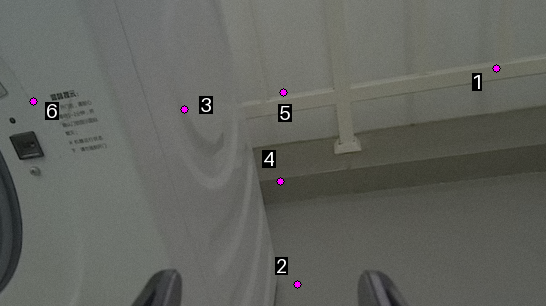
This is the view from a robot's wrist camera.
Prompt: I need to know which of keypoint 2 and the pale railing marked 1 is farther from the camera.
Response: the pale railing marked 1

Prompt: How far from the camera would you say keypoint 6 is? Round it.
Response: 13 in

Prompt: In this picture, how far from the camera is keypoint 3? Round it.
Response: 19 in

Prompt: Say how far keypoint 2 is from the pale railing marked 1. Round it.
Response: 31 in

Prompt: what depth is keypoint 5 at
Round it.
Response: 54 in

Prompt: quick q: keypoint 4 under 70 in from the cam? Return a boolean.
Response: true

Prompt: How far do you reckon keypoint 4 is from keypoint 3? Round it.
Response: 31 in

